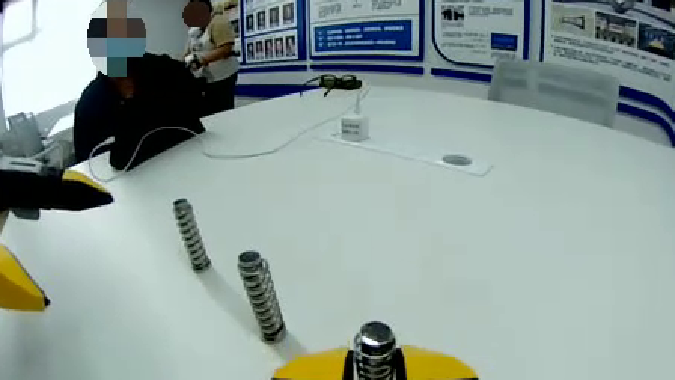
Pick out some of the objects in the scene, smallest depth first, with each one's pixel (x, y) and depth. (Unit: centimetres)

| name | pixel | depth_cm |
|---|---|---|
| white power adapter | [354, 125] | 47.4 |
| gray chair | [588, 95] | 75.5 |
| black glasses | [341, 82] | 103.0 |

